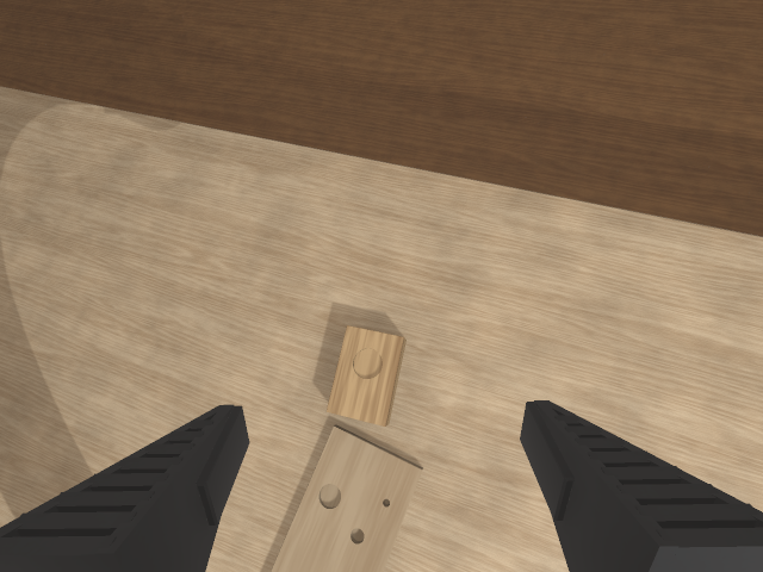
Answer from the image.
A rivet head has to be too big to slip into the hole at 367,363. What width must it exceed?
1.1 inches
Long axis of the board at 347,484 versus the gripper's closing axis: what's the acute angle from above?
66 degrees
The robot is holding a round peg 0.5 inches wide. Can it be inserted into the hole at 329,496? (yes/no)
yes
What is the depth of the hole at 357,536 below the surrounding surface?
0.3 inches
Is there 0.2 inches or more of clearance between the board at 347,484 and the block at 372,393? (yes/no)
yes
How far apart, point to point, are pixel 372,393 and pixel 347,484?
3.3 inches
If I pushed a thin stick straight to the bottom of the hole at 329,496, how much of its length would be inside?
0.2 inches
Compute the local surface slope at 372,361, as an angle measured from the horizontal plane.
0 degrees
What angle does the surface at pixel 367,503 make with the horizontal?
0 degrees
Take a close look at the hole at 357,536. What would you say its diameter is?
0.5 inches
